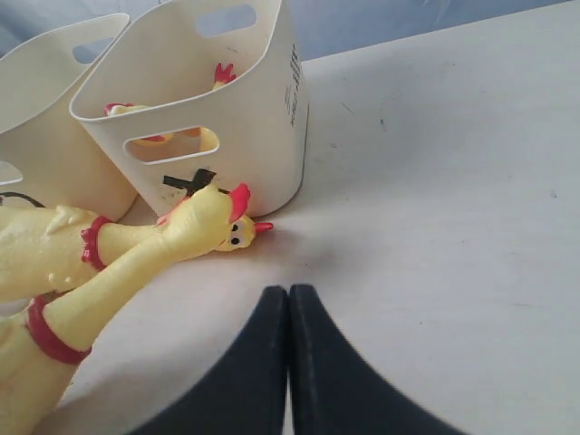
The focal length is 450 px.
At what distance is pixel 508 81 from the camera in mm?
462

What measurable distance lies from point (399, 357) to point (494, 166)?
0.629ft

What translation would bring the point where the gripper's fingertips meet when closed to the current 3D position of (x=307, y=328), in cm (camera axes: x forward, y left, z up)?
(-2.9, -0.4, 0.5)

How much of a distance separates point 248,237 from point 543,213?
0.748 ft

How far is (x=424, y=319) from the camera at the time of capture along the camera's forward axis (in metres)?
0.303

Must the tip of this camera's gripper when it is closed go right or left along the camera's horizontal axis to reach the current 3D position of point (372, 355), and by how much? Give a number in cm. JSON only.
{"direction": "right", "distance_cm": 5.6}

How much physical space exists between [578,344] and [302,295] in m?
0.237

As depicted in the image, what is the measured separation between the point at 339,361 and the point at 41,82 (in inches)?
24.74

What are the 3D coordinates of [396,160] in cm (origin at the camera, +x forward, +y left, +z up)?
(42.5, -10.2, 3.6)

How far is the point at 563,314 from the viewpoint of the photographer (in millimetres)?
280

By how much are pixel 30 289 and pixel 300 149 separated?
27.8cm

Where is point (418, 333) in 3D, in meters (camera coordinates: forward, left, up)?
(0.297, -0.086, -0.090)

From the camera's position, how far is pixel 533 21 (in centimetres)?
52.9

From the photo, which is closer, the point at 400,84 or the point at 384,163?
the point at 384,163

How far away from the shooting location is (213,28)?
0.572 meters

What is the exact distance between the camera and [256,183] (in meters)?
0.388

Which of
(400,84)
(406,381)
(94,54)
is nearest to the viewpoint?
(406,381)

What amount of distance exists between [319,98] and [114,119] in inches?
10.96

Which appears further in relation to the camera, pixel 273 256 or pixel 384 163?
pixel 384 163

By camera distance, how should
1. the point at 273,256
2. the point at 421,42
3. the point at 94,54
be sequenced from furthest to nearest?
the point at 94,54 → the point at 421,42 → the point at 273,256

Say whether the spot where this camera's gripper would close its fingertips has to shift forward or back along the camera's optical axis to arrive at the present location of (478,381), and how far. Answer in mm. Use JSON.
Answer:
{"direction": "forward", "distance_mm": 146}

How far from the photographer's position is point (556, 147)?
37.9 centimetres

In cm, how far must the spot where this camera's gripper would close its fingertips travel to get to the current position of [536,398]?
20.7

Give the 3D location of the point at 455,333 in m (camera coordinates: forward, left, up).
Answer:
(0.291, -0.108, -0.087)

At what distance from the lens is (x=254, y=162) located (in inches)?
14.61

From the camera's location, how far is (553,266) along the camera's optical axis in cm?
30.4

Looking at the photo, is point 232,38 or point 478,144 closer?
point 478,144
